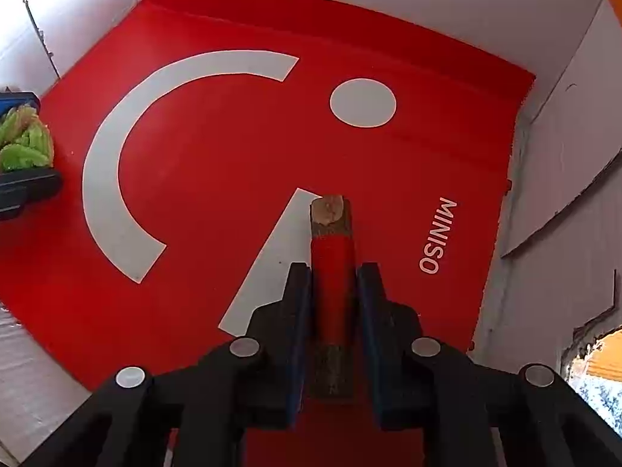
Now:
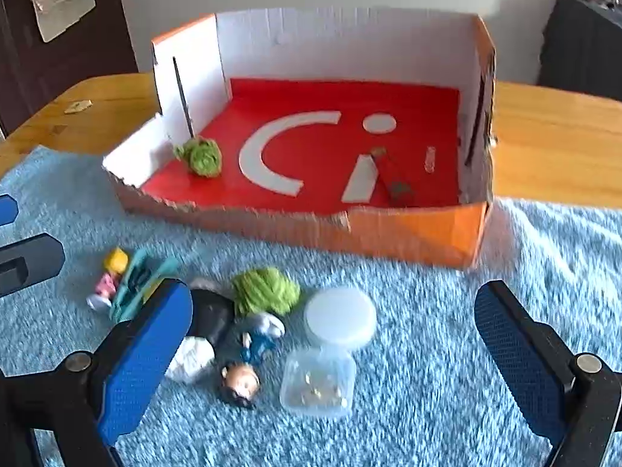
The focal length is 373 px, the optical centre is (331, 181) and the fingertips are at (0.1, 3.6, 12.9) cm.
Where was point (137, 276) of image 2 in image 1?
out of view
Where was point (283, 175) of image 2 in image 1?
[139, 217]
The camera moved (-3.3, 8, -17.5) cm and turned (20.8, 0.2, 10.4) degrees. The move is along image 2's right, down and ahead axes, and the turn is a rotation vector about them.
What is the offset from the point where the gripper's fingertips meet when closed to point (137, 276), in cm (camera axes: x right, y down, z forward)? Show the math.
Match in image 1: out of view, so can't triangulate
Depth by eye ≈ 21.2 cm
Right of the camera ≈ -12.5 cm
Down from the camera ≈ 6.2 cm
Offset = (right, down, depth) − fingertips = (-12.5, 6.2, 21.2) − (0.1, 3.6, 12.9) = (-12.6, 2.6, 8.3) cm
Would the fingertips close on that exact spot? no
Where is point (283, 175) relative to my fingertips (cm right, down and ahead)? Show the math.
Match in image 1: (139, 217)
Lens distortion: significant, but it mostly cancels in the depth
With the camera's turn undone = (139, 217) rotated by (-20.8, -0.2, -10.4) degrees = (136, 406)
Disparity in y = 406 − 175 = 231 px
Pixels from centre = 406 − 181 = 225 px
Depth = (focal length × move down − pixels from centre × move ahead) / disparity = (373 × 8 − 225 × (-17.5)) / 231 = (2984 − (-3937.5)) / 231 = 6921.5 / 231 = 30.0 cm
Right of the camera = (x − centre x) × depth / focal length = (283 − 331) × 30.0 / 373 = -3.9 cm
Down from the camera = (y − centre y) × depth / focal length = (175 − 181) × 30.0 / 373 = -0.5 cm
Offset = (right, down, depth) − fingertips = (-3.9, -0.5, 30.0) − (0.1, 3.6, 12.9) = (-4.0, -4.1, 17.1) cm
Would the fingertips close on that exact spot? no
